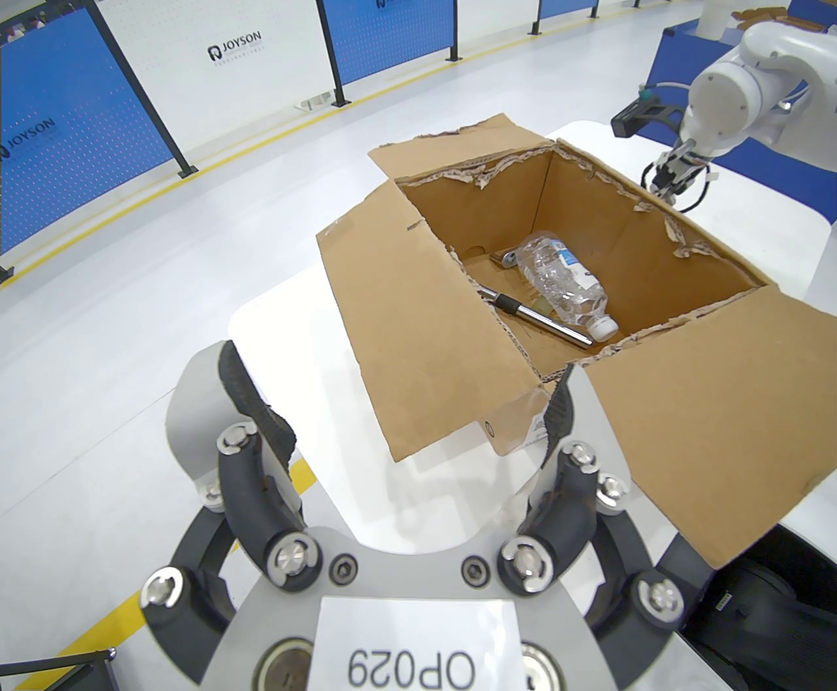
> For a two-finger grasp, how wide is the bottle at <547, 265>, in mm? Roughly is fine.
Approx. 63 millimeters
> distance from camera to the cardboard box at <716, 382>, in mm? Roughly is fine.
Approx. 196 millimeters
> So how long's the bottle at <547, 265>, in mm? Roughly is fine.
Approx. 183 millimeters
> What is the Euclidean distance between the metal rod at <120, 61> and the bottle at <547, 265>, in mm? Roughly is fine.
Approx. 2763 millimeters
